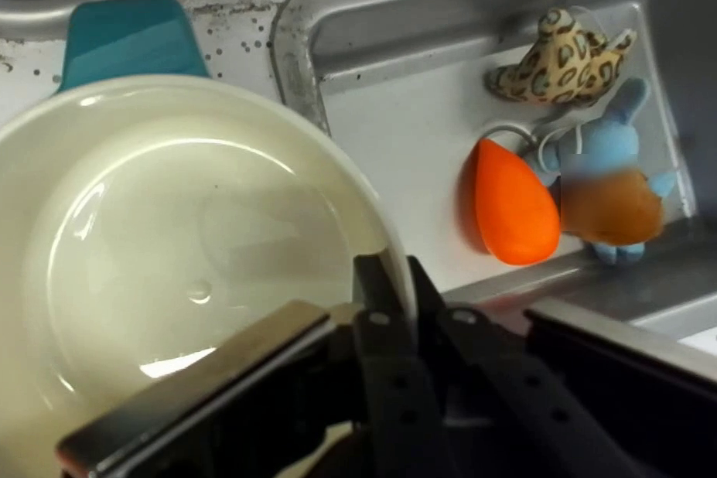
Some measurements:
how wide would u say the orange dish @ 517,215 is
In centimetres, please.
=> 3.9 cm.
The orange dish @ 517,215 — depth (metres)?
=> 0.297 m.
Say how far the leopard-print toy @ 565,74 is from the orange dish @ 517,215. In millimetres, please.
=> 74 mm.
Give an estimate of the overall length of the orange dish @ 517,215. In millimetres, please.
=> 66 mm.
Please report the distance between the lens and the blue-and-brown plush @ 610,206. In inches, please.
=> 11.6 in.
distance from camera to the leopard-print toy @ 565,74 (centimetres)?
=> 28.4 cm.
